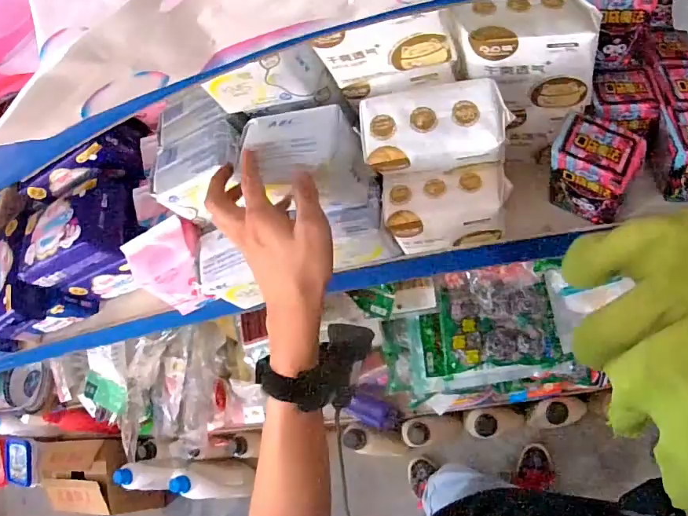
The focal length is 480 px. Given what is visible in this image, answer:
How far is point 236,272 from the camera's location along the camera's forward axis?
48.4cm

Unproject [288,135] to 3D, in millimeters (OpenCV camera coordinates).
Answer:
(-49, -110, 416)

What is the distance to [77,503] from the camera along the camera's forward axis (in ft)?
4.571

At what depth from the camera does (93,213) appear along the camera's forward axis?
51.7cm

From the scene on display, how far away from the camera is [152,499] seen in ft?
4.644

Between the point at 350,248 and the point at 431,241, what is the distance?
0.080 metres

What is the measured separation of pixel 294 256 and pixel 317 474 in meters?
0.184

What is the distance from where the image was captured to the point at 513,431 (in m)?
1.219

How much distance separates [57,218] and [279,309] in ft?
1.175

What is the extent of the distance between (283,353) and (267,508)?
0.139 meters

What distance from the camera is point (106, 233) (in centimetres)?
52.9

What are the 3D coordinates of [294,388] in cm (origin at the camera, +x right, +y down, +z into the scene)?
(-3.9, 10.1, 36.7)

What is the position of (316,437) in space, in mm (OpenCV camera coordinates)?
(-23, 147, 378)

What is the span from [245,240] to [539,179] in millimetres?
302

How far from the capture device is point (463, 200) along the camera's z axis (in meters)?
0.425

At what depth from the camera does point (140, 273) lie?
1.684ft

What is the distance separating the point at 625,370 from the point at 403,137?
0.805ft

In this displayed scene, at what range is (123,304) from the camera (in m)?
0.633
